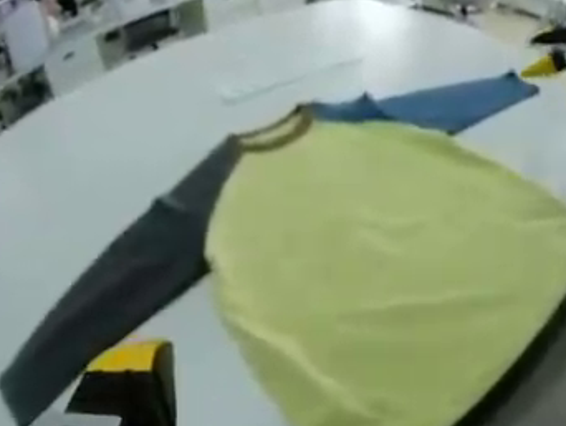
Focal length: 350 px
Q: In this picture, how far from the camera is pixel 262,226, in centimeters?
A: about 38 centimeters
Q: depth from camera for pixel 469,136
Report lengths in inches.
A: about 17 inches
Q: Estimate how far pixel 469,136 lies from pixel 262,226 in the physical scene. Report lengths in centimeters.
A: about 31 centimeters
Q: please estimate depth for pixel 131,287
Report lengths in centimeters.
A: about 35 centimeters
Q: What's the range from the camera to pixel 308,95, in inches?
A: about 23 inches
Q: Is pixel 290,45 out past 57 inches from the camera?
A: no
